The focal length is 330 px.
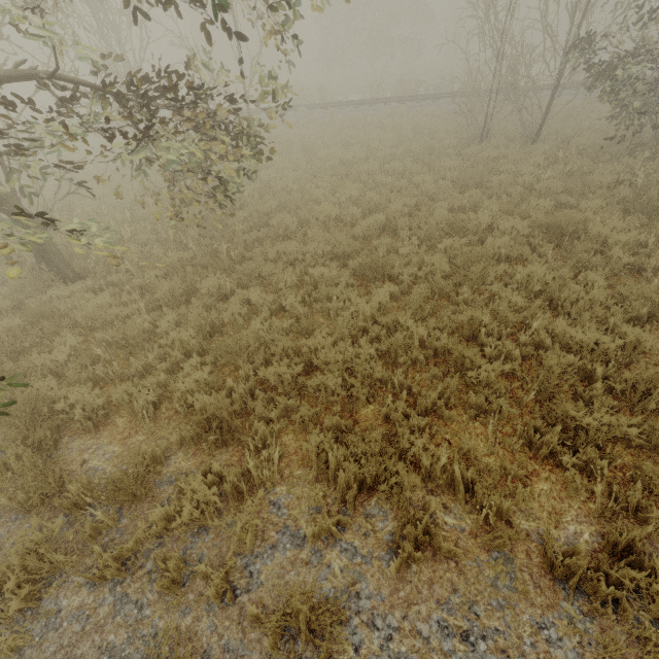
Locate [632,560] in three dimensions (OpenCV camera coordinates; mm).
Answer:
(2700, 2058, 2934)

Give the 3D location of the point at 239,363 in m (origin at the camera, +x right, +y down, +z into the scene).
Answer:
(-1.42, 0.54, 5.18)

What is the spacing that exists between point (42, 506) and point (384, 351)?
461 cm

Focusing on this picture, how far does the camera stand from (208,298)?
21.5 feet

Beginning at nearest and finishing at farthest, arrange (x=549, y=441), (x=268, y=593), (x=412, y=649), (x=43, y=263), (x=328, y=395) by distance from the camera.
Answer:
(x=412, y=649), (x=268, y=593), (x=549, y=441), (x=328, y=395), (x=43, y=263)

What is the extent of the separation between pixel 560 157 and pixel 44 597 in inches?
605

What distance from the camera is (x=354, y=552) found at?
3158 millimetres

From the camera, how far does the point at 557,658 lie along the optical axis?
99.0 inches

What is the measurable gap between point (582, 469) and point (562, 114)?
731 inches

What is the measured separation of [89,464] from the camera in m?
4.15

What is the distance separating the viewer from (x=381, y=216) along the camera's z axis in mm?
8227

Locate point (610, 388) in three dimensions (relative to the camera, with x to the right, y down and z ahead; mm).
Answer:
(3732, 788, 4383)

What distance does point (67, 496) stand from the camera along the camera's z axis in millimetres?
3812

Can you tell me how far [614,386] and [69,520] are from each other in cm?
678

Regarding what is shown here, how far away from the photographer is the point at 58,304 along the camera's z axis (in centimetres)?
689

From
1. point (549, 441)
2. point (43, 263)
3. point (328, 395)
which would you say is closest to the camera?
point (549, 441)

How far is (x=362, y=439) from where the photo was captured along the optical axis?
4.07 metres

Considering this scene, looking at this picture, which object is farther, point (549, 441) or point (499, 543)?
point (549, 441)

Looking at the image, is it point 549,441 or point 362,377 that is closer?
point 549,441

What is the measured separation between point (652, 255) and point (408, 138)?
38.9ft

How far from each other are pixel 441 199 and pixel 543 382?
22.6 ft

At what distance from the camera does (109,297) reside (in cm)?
650

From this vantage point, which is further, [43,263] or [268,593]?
[43,263]
